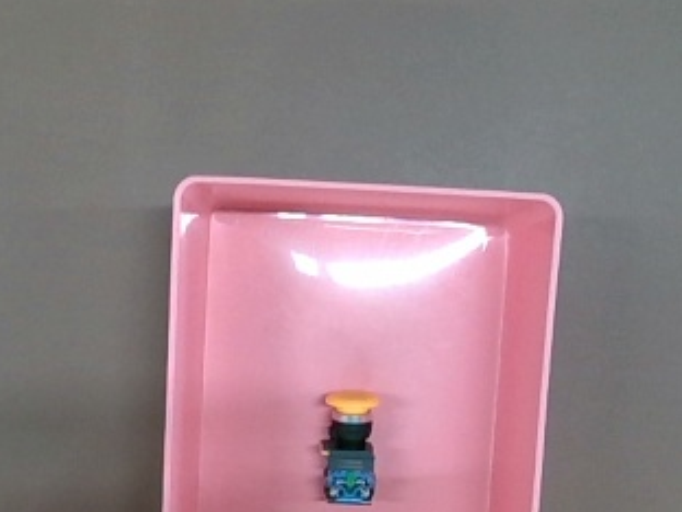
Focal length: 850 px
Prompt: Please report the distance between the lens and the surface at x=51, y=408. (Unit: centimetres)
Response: 62.1 centimetres

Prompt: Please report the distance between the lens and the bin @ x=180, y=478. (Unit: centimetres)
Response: 55.7 centimetres

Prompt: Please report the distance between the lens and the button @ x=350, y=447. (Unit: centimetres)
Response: 59.5 centimetres

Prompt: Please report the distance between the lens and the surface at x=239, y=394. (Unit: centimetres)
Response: 62.1 centimetres

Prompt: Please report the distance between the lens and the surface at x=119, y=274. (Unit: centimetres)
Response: 62.4 centimetres

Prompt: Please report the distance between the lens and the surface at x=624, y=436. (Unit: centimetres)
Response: 62.9 centimetres

